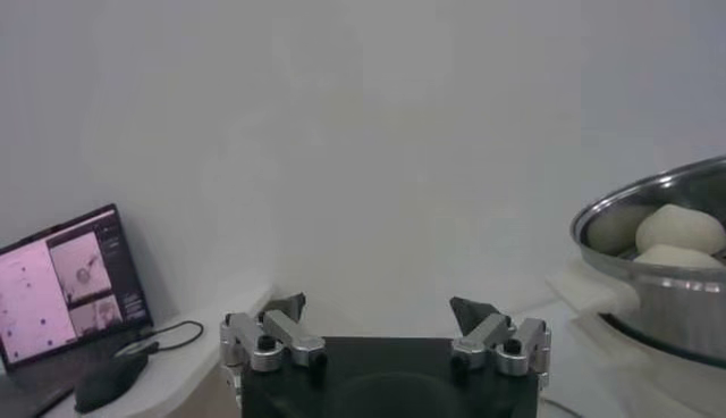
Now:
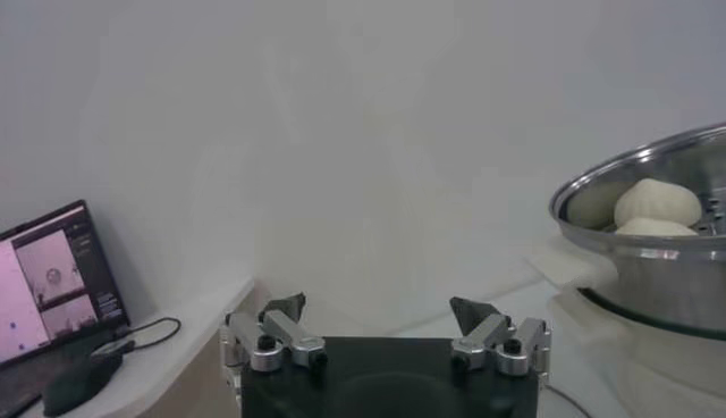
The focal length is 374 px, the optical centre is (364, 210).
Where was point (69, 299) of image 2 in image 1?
[97, 298]
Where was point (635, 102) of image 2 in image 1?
[658, 125]
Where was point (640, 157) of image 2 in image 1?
[661, 182]
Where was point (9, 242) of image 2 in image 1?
[44, 242]
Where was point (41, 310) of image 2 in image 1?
[70, 308]
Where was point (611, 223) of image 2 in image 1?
[633, 247]
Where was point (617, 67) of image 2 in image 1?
[640, 90]
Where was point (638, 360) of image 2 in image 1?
[657, 387]
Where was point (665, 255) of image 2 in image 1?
[687, 285]
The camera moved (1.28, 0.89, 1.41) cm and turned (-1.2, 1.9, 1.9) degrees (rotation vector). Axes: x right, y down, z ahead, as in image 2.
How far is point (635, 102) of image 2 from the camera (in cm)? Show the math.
Same point in image 1: (658, 125)
Lens distortion: small
Without the rotation = (658, 125) rotated by (1.2, -1.9, -1.9) degrees = (637, 110)
Shift in y = 110 - 102 = 8 px, too small to triangulate
Estimated depth ≈ 61.2 cm
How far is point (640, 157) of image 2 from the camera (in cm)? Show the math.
Same point in image 1: (661, 182)
Lens distortion: small
Without the rotation = (661, 182) rotated by (1.2, -1.9, -1.9) degrees = (641, 166)
Shift in y = 166 - 157 = 9 px, too small to triangulate
Estimated depth ≈ 41.6 cm
